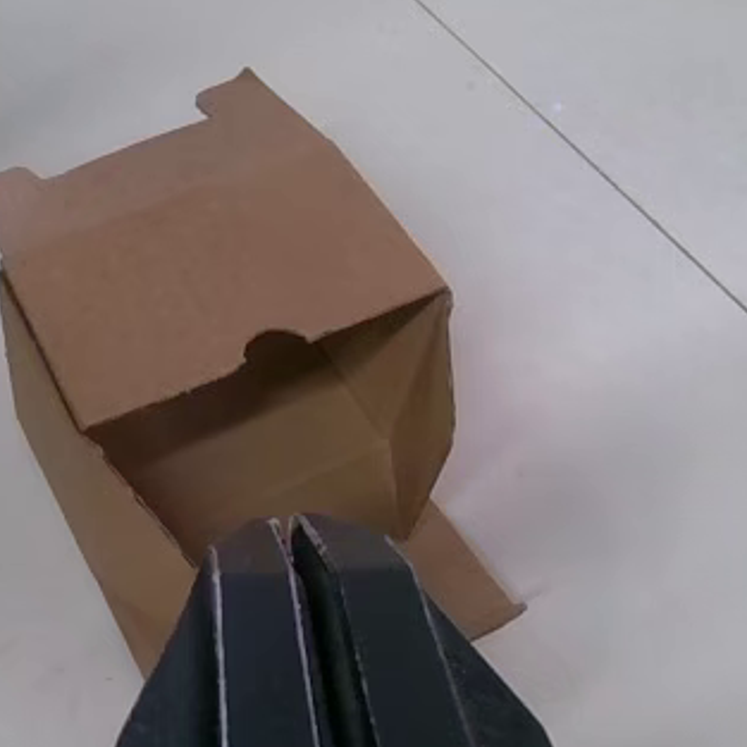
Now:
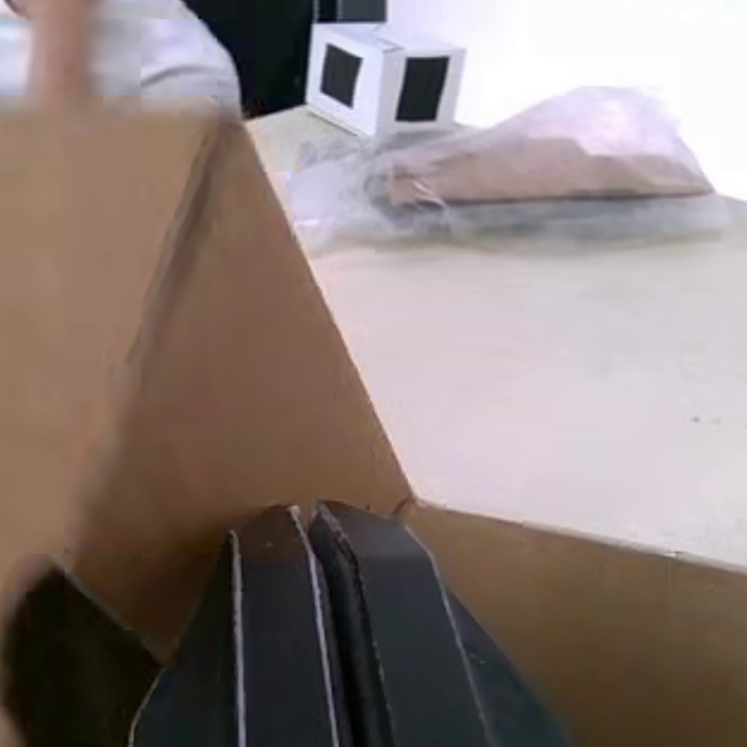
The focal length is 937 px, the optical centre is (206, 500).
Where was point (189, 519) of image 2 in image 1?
moved
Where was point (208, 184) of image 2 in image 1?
moved
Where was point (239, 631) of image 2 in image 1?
on the gripper
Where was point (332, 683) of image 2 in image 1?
on the gripper
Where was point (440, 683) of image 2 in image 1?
on the gripper
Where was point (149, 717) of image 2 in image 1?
on the gripper
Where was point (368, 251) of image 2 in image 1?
out of view
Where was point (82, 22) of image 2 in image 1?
out of view
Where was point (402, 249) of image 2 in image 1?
out of view
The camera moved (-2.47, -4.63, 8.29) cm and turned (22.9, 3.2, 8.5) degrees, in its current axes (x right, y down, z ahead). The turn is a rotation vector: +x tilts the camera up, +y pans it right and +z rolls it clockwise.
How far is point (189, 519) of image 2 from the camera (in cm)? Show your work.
Same point in image 1: it moved, so can't triangulate
Depth ≈ 9.2 cm
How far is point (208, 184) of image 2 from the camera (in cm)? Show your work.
Same point in image 1: it moved, so can't triangulate
Depth ≈ 8.4 cm
